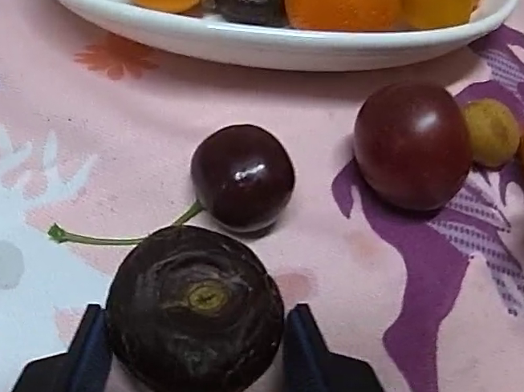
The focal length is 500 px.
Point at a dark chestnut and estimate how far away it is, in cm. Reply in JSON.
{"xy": [196, 316], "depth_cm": 10.8}
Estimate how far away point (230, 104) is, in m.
0.17
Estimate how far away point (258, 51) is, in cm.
15.1
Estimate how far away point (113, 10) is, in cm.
15.2
